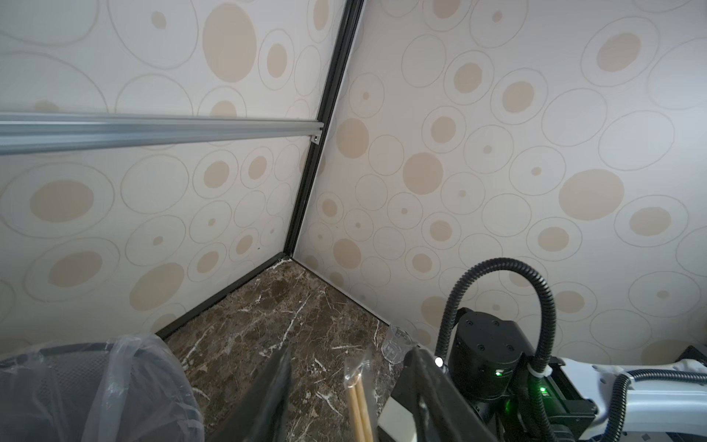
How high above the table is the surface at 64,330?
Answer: 10.2 centimeters
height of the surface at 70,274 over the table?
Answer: 19.9 centimeters
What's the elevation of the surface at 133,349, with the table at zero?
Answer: 27.2 centimeters
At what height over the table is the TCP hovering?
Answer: 48.2 centimeters
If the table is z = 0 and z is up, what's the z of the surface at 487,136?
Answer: 56.3 centimeters
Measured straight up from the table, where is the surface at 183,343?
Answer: 0.0 centimeters
